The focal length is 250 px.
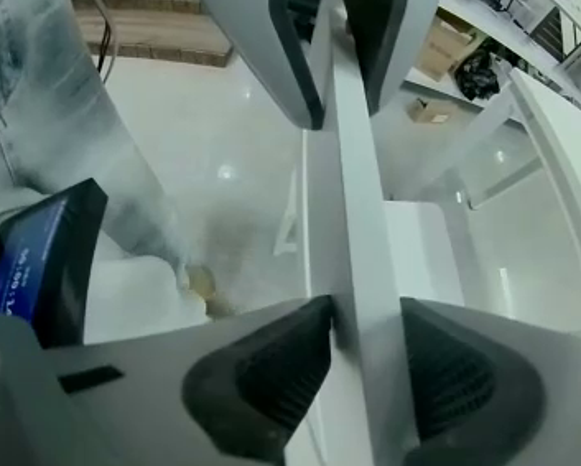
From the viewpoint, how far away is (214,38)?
1095mm

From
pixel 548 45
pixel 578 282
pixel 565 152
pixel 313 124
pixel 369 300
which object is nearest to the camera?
pixel 369 300

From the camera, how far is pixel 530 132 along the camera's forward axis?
364 millimetres

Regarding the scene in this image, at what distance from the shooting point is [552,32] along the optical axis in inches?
73.60

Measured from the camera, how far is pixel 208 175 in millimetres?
1007

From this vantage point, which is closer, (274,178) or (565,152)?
(565,152)

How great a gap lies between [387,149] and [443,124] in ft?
1.841

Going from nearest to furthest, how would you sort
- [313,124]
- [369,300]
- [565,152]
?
[369,300]
[313,124]
[565,152]

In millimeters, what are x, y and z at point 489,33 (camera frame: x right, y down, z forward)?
(998, -1024, 735)

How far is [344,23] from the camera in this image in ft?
0.369

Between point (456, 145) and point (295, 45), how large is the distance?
0.781 meters

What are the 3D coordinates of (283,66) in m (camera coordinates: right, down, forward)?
(-0.006, -0.070, 0.093)

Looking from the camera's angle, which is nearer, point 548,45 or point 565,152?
point 565,152

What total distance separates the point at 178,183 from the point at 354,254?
1.016 meters

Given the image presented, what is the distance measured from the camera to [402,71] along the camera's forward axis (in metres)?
0.095

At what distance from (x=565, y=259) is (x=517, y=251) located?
619mm

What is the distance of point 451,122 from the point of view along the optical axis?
51.28 inches

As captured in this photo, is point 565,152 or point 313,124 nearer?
point 313,124

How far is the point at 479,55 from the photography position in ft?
3.268

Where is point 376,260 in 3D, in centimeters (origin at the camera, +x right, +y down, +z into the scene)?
(3.6, 1.3, 10.3)

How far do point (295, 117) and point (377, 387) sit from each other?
0.424 ft

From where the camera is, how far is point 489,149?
1301 millimetres

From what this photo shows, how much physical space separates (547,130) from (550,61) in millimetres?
1832
